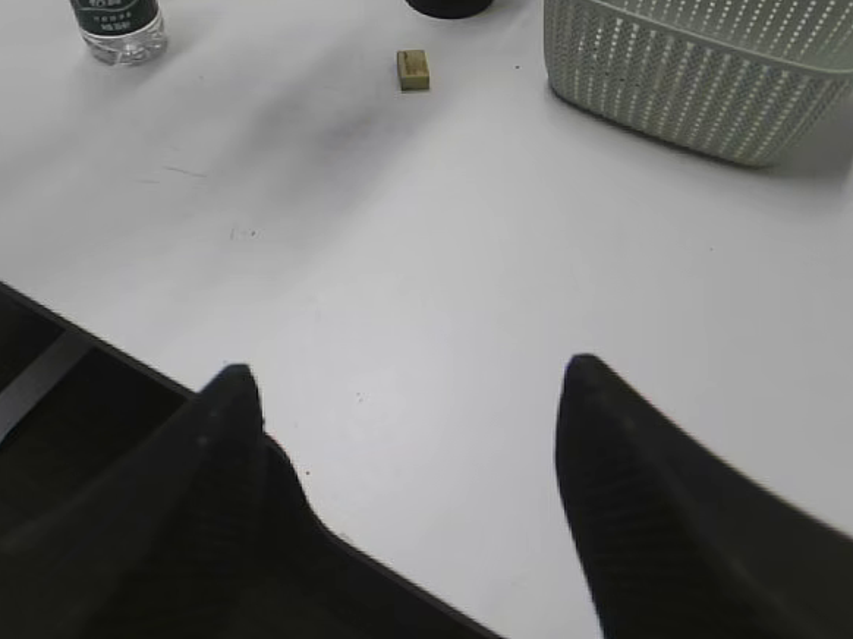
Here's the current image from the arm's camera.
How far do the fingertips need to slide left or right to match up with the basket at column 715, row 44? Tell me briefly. It comes to 17.8 cm to the right.
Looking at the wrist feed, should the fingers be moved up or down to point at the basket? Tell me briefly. I'd say up.
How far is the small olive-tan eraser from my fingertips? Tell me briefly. I estimate 44.0 cm.
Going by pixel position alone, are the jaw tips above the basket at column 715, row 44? No.
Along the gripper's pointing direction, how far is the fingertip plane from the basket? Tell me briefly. 32.2 cm in the pointing direction.
